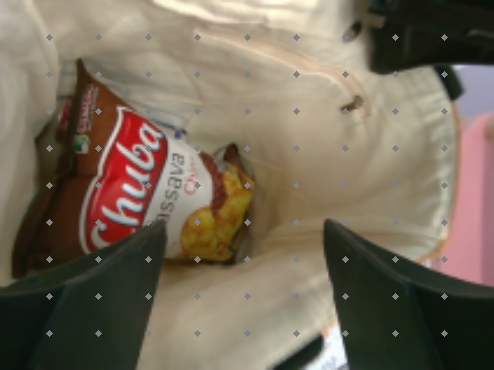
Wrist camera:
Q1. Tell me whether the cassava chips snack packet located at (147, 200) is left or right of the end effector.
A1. Left

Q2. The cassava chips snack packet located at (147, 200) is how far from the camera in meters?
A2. Roughly 0.255 m

